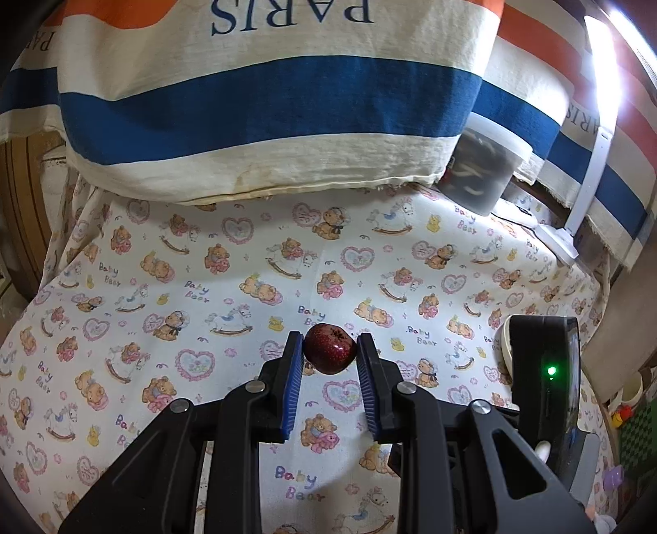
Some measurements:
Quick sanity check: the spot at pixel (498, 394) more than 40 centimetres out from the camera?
Nope
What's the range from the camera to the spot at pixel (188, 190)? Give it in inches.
Around 6.5 inches
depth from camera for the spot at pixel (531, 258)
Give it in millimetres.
Around 265 millimetres
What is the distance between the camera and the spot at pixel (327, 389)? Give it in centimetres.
Around 20.4 centimetres
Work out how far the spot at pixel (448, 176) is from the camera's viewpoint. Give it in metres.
Around 0.253 metres
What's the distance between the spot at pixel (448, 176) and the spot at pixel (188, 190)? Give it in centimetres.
Around 26.7 centimetres
